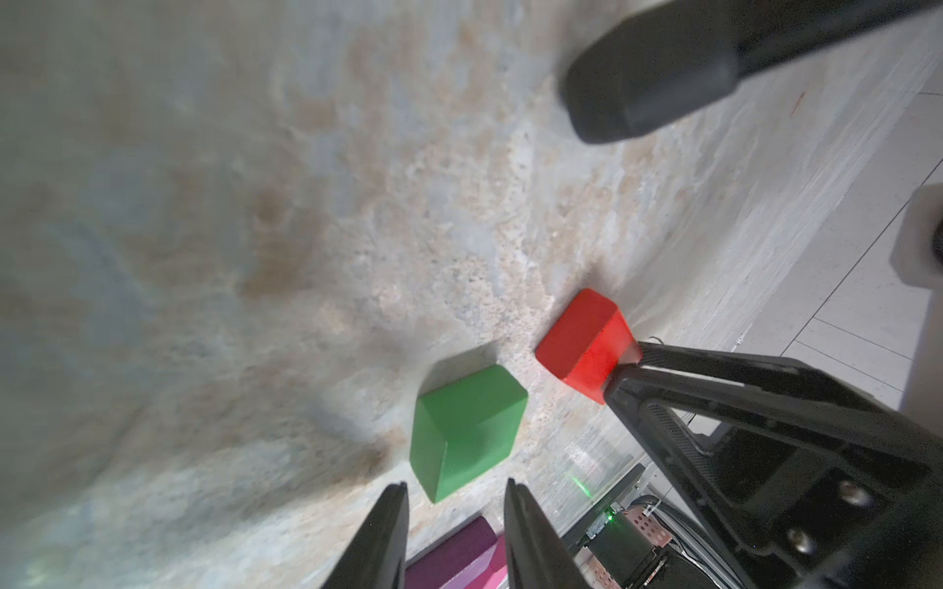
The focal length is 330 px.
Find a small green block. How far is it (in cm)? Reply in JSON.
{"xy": [470, 422], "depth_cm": 8.6}
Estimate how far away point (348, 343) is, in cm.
6.7
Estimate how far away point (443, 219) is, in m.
0.065
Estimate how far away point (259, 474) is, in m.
0.070
